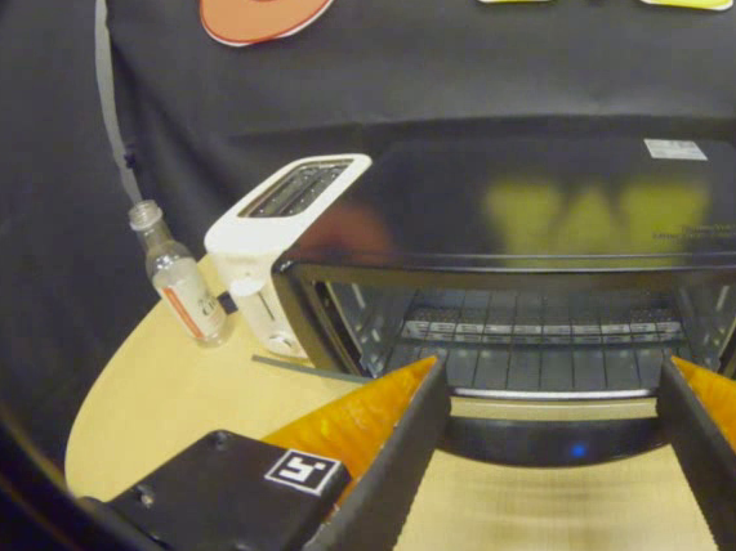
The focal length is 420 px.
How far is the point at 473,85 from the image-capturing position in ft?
1.567

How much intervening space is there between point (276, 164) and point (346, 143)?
13.7 cm

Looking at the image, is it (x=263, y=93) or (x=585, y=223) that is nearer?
(x=585, y=223)

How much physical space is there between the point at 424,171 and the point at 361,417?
240 mm

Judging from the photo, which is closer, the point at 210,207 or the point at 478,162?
the point at 478,162

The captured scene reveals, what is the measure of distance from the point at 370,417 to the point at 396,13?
1.805ft

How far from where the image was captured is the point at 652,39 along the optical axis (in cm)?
34.1

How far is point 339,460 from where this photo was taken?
100 millimetres

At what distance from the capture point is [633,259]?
0.548 ft

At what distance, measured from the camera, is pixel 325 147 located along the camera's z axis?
603mm

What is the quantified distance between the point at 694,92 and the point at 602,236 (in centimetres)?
40.4

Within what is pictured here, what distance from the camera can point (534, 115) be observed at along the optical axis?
0.467m

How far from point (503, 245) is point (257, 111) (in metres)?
0.556

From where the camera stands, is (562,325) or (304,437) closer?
(304,437)

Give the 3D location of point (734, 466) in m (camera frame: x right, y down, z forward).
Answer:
(0.073, 0.059, 0.059)

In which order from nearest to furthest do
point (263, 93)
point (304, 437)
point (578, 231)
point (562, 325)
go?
point (304, 437), point (578, 231), point (562, 325), point (263, 93)

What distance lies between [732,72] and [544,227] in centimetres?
44.8

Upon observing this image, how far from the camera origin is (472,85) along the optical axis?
18.83 inches

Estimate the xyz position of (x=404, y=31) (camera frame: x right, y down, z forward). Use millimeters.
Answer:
(15, -363, 467)

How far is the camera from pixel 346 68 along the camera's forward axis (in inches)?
20.65

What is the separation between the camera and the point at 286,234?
345 mm

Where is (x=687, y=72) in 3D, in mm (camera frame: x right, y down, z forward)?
(380, -296, 344)

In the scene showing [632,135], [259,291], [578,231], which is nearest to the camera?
[578,231]
